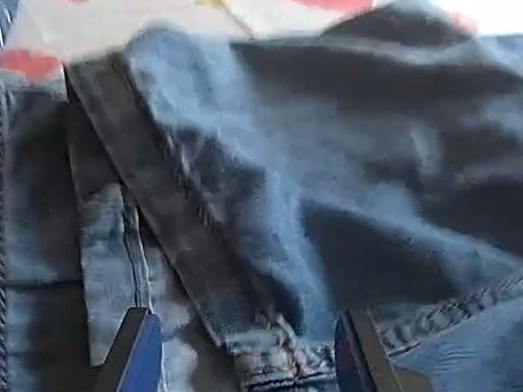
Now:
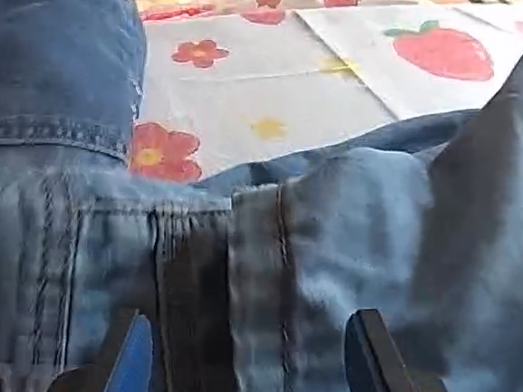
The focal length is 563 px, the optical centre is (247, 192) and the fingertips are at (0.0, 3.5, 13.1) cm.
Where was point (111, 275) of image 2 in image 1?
out of view
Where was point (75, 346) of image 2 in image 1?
out of view
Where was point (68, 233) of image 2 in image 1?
out of view
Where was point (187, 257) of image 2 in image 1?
[2, 130]
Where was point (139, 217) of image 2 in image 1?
out of view
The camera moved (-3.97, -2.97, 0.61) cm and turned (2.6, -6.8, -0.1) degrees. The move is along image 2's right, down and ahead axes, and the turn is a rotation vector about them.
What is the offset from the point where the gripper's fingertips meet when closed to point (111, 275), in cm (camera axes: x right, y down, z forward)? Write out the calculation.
Match in image 1: out of view, so can't triangulate
Depth ≈ 15.4 cm
Right of the camera = (x - centre x) · depth / focal length = (111 - 247) · 15.4 / 563 = -3.7 cm
Down from the camera = (y - centre y) · depth / focal length = (275 - 192) · 15.4 / 563 = 2.3 cm
From the fingertips = (right, down, depth) - fingertips = (-3.7, 2.3, 15.4) - (0.0, 3.5, 13.1) = (-3.7, -1.2, 2.3) cm
Would the fingertips close on that exact spot? no
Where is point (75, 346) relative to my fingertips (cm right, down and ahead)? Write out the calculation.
Match in image 1: out of view, so can't triangulate
Depth ≈ 14.4 cm
Right of the camera ≈ -4.7 cm
Down from the camera ≈ 4.2 cm
From the fingertips = (right, down, depth) - fingertips = (-4.7, 4.2, 14.4) - (0.0, 3.5, 13.1) = (-4.7, 0.7, 1.3) cm
Would the fingertips close on that exact spot? maybe
